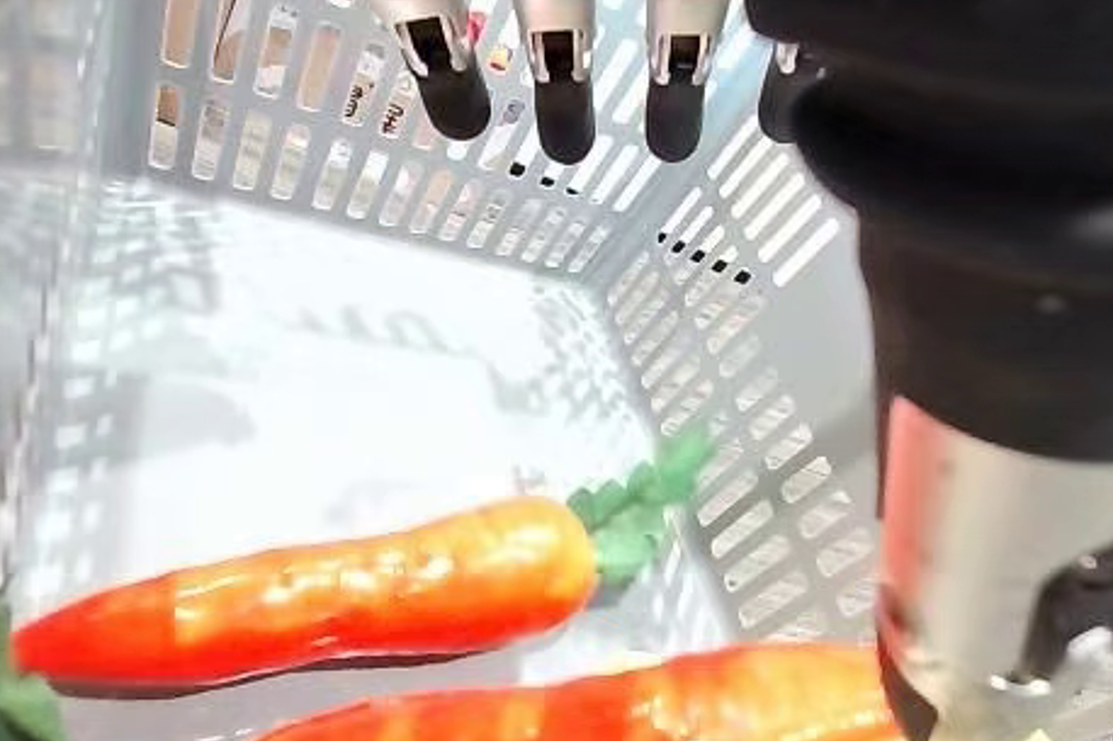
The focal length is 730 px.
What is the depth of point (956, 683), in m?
0.088
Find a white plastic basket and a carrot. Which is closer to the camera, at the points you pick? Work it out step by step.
White plastic basket: pixel (193, 307), depth ≈ 26.4 cm
Carrot: pixel (436, 586), depth ≈ 20.6 cm
Compare the depths: 20.6 < 26.4
Closer to the camera: carrot
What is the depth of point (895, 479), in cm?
8.1
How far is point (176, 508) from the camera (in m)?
0.224
